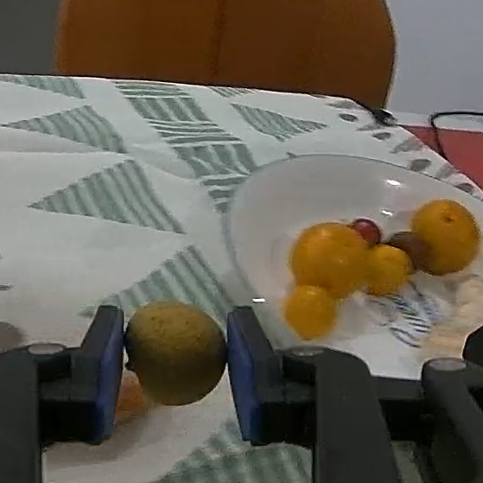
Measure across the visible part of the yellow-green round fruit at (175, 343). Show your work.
Physical size ≈ 2.3 cm
Opposite edges: (173, 300), (179, 406)
Apparent size = √((179 - 173)² + (406 - 300)²) = 106 px
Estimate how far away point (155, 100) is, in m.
0.49
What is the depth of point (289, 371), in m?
0.10
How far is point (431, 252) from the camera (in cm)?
33.6
